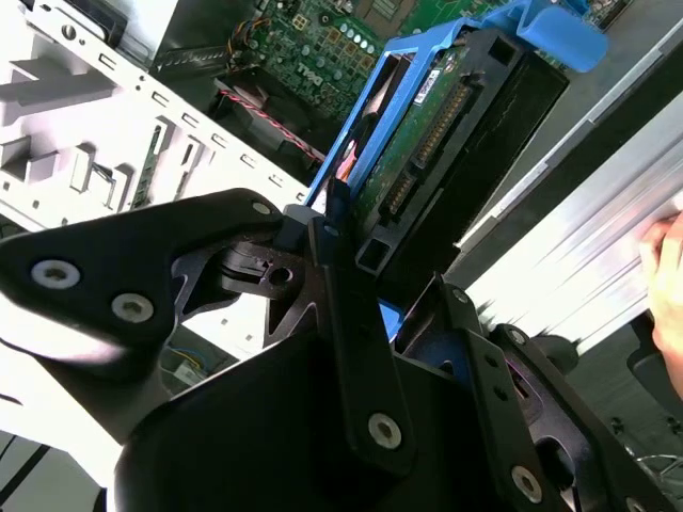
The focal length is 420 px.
Query: What distance is the spot at pixel (38, 356) from the camera at?
A) 3.2 cm
B) 1.6 cm
C) 6.4 cm
Result: C
Query: Please give distance of the spot at pixel (306, 488) from the spot at pixel (418, 468).
A) 3.2 cm
B) 2.0 cm
Result: B
Query: the depth at the spot at pixel (179, 296)?
A) 4.9 cm
B) 9.4 cm
C) 2.6 cm
Result: B
Query: Any idea how far the spot at pixel (624, 494) is from the spot at pixel (551, 389)?
A) 5.3 cm
B) 2.7 cm
Result: B
Query: Looking at this photo, what's the depth of the spot at pixel (306, 488)?
A) 10.6 cm
B) 6.1 cm
Result: B
Query: For the spot at pixel (624, 494) and the spot at pixel (551, 389), which is farther from the camera?
A) the spot at pixel (551, 389)
B) the spot at pixel (624, 494)
Result: A
Query: depth of the spot at pixel (418, 468)
A) 6.9 cm
B) 16.6 cm
C) 4.5 cm
D) 10.7 cm
Result: A
Query: The spot at pixel (511, 77) to the spot at pixel (38, 356), how far?
A) 16.9 cm
B) 11.5 cm
Result: B
